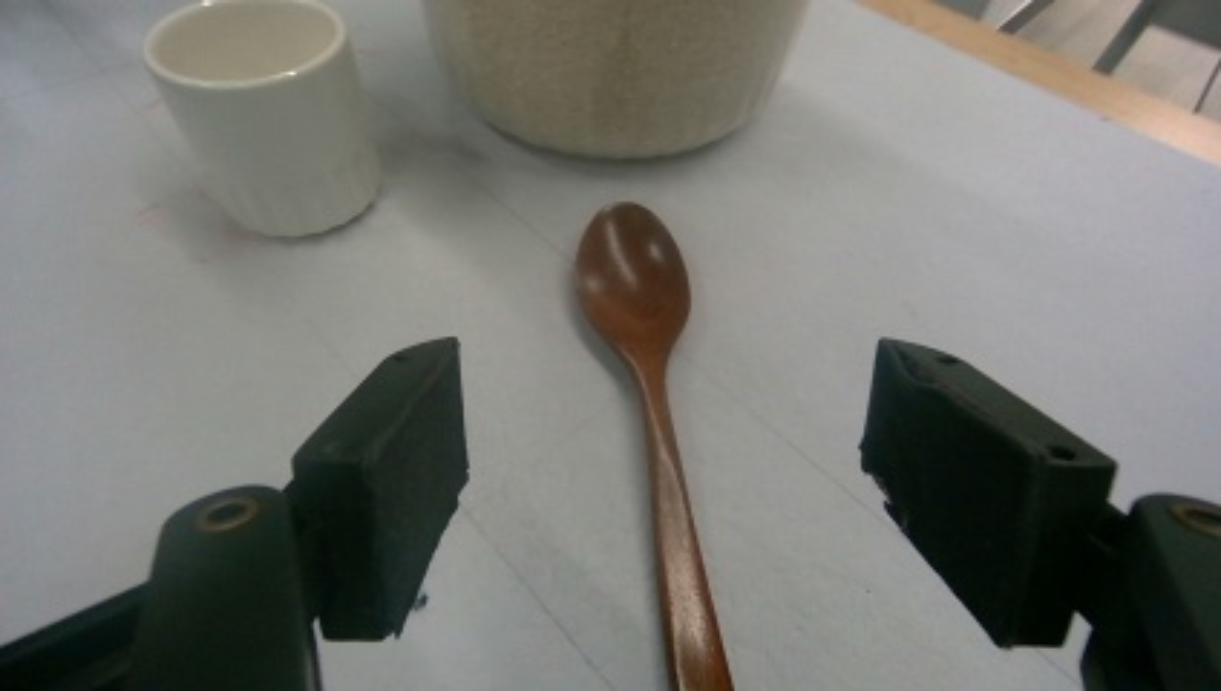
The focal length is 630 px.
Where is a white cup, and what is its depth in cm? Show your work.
Pixel: (226, 90)
Edge pixels: (186, 139), (360, 87)
Apparent size = √((360 − 186)² + (139 − 87)²) = 182 px
Real size ≈ 6.0 cm
Distance from the camera = focal length × real size ÷ apparent size = 630 × 6.0 ÷ 182 = 20.8 cm
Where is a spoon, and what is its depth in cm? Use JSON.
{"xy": [634, 292], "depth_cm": 22.0}
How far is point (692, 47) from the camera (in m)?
0.228
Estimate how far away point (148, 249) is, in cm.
24.0
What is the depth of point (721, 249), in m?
0.260
